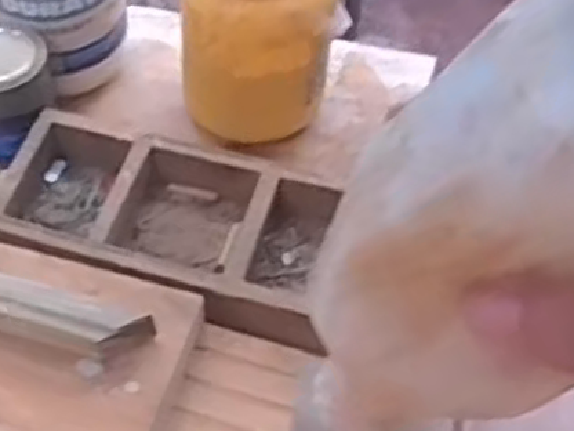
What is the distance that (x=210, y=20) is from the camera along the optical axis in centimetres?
102.9

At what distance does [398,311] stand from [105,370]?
1.979ft

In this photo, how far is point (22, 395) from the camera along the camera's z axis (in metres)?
0.82

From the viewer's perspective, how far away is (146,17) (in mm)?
1333

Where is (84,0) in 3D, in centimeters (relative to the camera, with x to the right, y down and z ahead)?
(-22.3, -23.6, 109.1)

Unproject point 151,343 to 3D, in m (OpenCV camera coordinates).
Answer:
(-0.120, 0.112, 0.864)

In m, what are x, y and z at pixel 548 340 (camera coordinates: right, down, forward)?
(0.064, 0.032, 0.266)

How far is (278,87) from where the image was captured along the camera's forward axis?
41.39 inches

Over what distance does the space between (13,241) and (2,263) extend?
0.194 ft

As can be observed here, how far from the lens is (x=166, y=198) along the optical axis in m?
1.07

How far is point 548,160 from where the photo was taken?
0.752ft

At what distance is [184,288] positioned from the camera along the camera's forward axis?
2.998 feet

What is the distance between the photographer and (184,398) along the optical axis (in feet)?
2.85

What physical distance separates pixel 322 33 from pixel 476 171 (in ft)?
2.71

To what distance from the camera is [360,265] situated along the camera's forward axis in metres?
0.28
